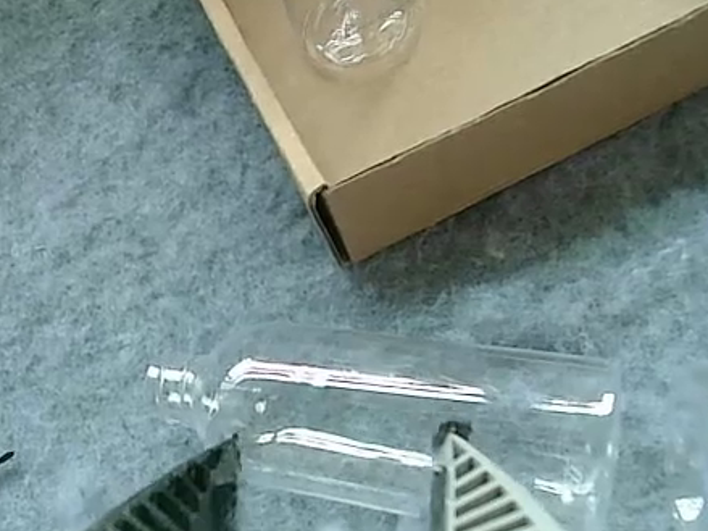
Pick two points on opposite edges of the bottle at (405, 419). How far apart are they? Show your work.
Actual size: about 12.7 cm
Endpoints: (148, 375), (615, 456)
Size in pixels = sqrt((615 - 148)^2 + (456 - 375)^2) = 474 px
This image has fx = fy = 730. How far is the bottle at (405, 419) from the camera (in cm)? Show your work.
Depth = focal length * actual size / size in pixels = 730 * 12.7 / 474 = 19.6 cm
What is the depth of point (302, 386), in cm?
19.6
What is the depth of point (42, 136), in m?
0.263
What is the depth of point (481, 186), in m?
0.192
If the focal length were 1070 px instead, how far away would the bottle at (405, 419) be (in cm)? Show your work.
Depth = focal length * actual size / size in pixels = 1070 * 12.7 / 474 = 28.7 cm
